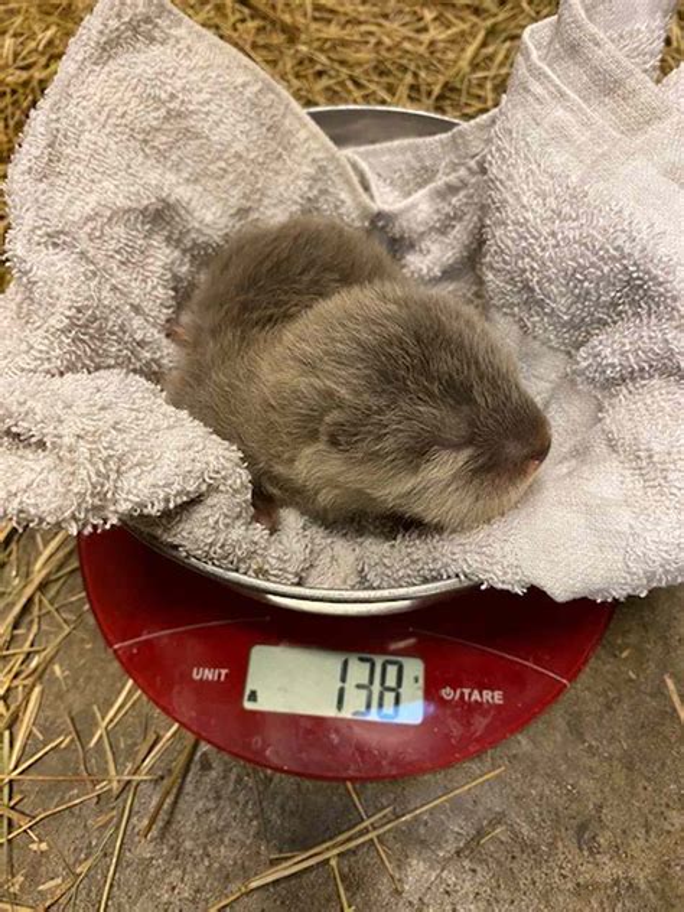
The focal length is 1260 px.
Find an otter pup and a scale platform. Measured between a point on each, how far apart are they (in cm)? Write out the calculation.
Otter pup: pixel (354, 381), depth: about 39.1 cm
Scale platform: pixel (335, 668), depth: about 42.2 cm
Gap in the image plane: about 9.4 cm
Depth gap = 42.2 - 39.1 = 3.1 cm
Distance = sqrt(gap in the image plane^2 + depth gap^2) = sqrt(9.4^2 + 3.1^2) = 9.9 cm
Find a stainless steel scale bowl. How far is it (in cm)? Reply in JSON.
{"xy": [344, 599], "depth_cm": 38.1}
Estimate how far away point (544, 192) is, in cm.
42.0
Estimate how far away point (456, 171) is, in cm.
47.4
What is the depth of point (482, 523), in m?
0.406
